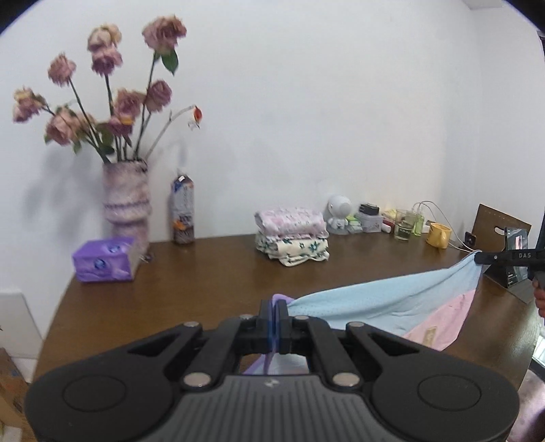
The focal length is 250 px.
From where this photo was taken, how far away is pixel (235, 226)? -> 79.5 cm
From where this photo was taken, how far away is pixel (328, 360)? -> 6.9 cm
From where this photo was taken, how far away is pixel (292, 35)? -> 61.2 cm
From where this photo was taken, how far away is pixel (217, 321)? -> 39.7 cm
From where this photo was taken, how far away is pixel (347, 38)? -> 67.1 cm
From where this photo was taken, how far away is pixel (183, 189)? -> 61.9 cm
